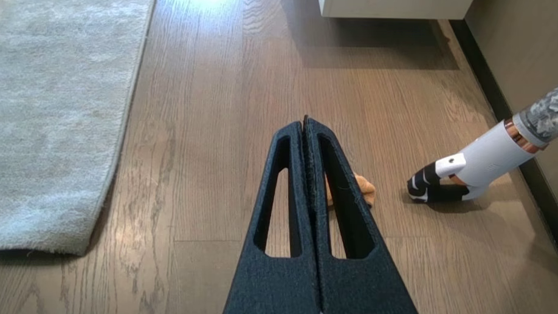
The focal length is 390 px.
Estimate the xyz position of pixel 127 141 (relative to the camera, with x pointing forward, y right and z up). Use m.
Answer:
(0.860, -0.343, 0.034)

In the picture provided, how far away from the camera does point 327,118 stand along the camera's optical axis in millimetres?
938

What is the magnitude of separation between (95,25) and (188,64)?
0.308 m

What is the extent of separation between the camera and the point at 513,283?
0.750 metres

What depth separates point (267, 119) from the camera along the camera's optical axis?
0.927 metres

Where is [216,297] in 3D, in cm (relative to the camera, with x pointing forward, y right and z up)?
(68.5, -11.4, -24.7)

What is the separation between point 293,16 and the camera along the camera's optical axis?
1163mm

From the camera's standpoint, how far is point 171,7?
3.735 ft

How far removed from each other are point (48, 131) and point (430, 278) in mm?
860

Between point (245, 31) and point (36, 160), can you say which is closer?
point (36, 160)

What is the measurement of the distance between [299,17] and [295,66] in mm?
216

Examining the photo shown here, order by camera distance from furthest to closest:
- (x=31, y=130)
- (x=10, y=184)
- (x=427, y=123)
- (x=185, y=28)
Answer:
(x=185, y=28) → (x=427, y=123) → (x=31, y=130) → (x=10, y=184)

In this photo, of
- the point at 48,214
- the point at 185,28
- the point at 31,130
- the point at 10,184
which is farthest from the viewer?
the point at 185,28

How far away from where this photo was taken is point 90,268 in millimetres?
698

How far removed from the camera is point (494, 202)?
2.804 ft

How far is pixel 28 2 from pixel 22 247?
2.633 feet

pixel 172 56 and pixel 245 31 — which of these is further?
pixel 245 31

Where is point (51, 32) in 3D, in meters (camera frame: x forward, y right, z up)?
(1.035, -0.627, 0.342)

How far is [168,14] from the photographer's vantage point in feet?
3.672

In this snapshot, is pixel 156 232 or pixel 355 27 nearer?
pixel 156 232

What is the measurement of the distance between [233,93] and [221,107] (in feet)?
0.171

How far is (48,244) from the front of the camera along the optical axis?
26.51 inches

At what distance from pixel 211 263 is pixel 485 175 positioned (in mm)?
537
